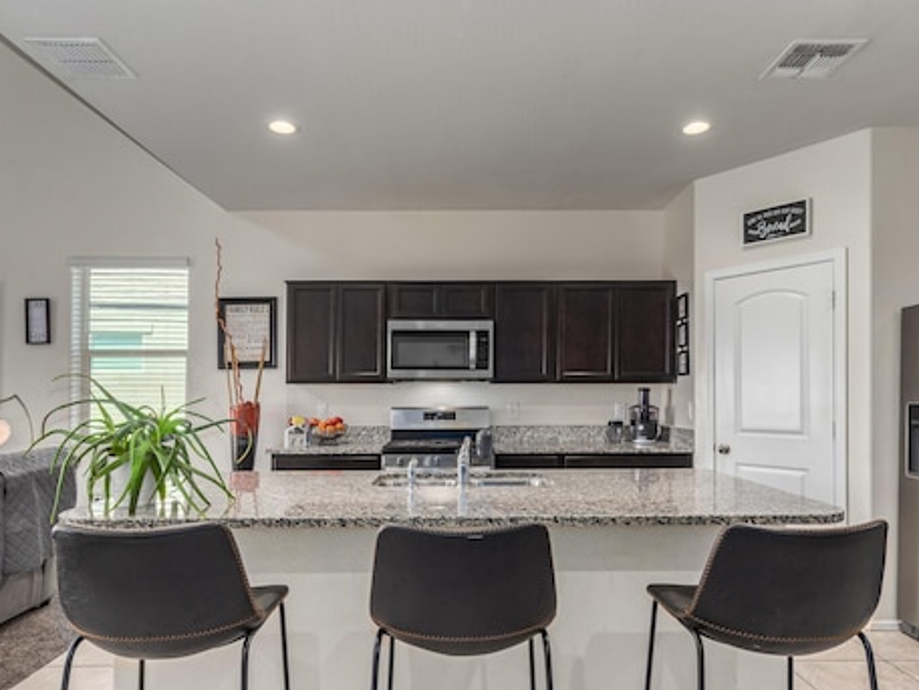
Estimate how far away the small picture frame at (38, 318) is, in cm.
490.6
